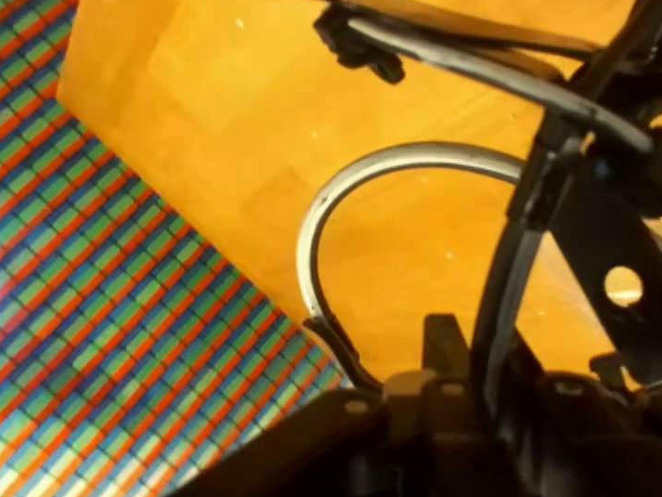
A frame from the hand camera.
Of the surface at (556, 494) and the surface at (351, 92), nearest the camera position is the surface at (556, 494).
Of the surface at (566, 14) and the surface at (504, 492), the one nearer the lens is the surface at (504, 492).
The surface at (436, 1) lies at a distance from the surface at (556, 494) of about 29.5 cm.
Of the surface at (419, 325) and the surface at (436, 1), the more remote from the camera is the surface at (419, 325).
